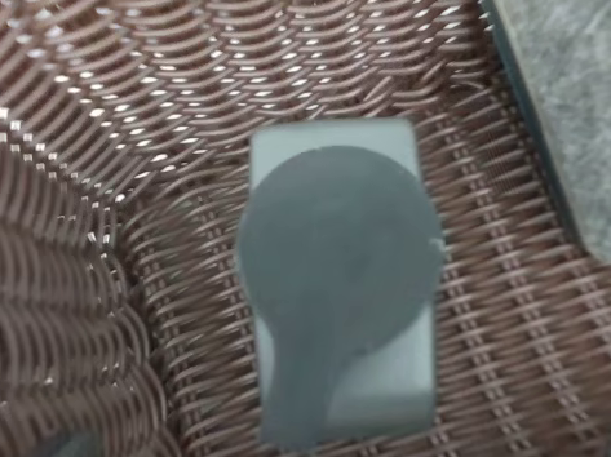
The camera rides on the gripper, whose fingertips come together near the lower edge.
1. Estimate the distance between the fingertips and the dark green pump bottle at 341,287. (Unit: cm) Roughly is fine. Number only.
3
